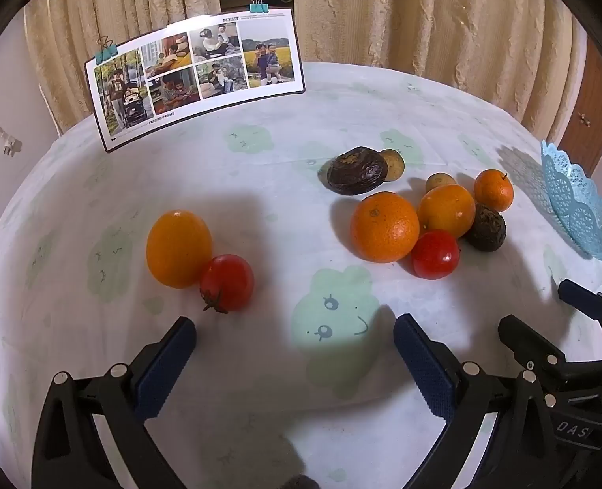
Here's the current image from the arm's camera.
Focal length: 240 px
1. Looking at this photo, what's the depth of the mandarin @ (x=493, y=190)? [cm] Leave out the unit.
14.9
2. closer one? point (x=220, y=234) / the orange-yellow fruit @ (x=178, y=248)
orange-yellow fruit @ (x=178, y=248)
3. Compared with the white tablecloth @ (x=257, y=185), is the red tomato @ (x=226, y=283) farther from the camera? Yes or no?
no
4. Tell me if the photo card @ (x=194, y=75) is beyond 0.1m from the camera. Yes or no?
yes
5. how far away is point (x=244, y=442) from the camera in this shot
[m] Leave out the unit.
0.079
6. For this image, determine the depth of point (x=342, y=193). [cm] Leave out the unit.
16.8
